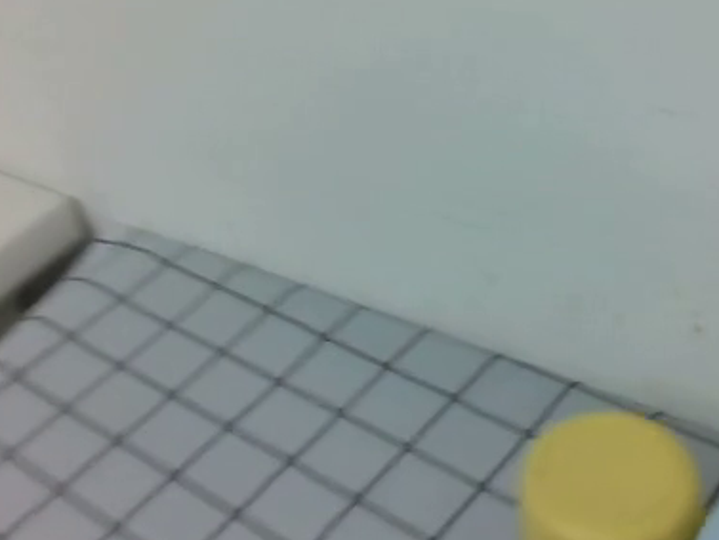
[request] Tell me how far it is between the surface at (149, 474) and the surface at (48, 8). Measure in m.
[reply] about 0.274 m
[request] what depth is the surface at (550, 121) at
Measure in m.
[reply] about 0.494 m
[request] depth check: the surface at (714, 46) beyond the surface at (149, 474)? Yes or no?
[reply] no
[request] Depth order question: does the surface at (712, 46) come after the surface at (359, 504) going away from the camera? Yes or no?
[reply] no
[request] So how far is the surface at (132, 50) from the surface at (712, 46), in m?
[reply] about 0.349 m
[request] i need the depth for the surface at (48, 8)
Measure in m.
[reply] about 0.675 m
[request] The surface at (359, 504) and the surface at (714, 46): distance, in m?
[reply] about 0.288 m
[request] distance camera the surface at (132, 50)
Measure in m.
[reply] about 0.652 m
